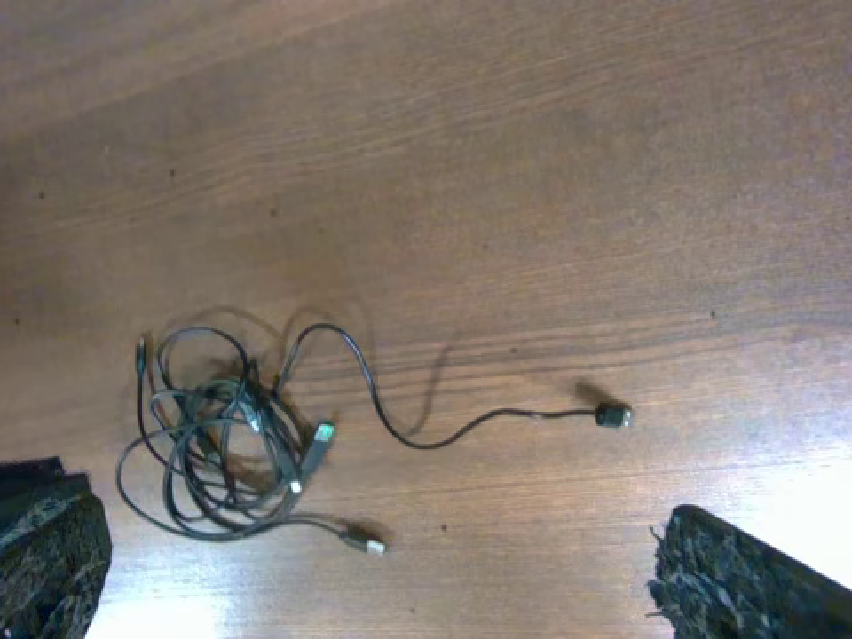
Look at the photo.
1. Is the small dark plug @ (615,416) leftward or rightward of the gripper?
Right
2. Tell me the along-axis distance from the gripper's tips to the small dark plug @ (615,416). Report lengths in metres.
0.238m
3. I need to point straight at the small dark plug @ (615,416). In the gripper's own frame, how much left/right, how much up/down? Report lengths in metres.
Right: 0.142m, down: 0.139m
